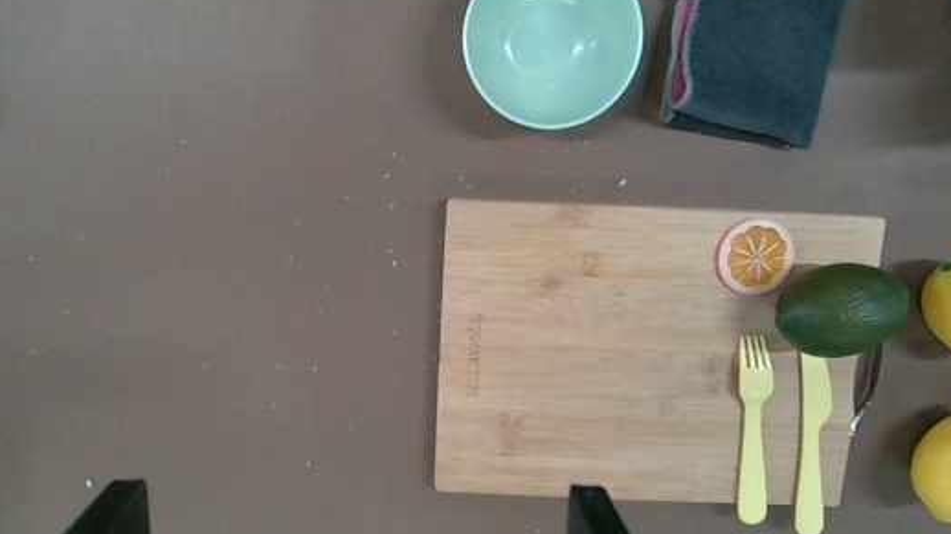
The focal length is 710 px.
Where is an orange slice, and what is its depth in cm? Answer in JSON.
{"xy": [757, 250], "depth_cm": 52.4}
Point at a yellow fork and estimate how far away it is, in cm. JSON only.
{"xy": [757, 378], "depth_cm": 53.6}
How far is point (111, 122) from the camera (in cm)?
53.9
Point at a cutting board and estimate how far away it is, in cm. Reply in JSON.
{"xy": [593, 327], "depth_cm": 54.2}
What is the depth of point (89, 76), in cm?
53.3
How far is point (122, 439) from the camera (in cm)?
58.6
